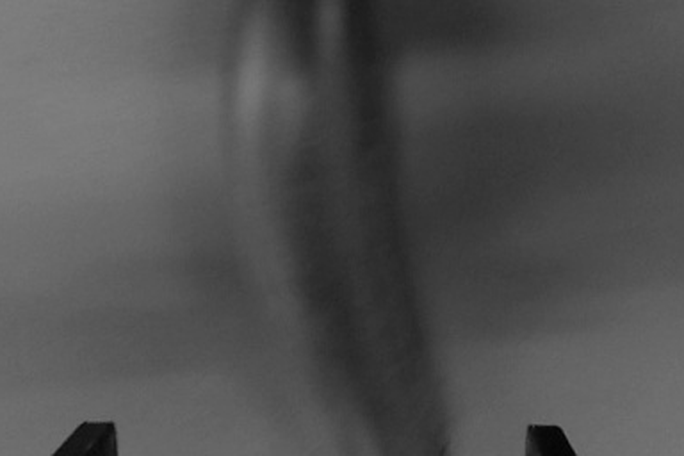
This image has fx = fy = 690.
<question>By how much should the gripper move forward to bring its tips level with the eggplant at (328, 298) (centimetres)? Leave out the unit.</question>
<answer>3.7</answer>
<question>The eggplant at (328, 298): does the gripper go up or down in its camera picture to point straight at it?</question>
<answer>up</answer>
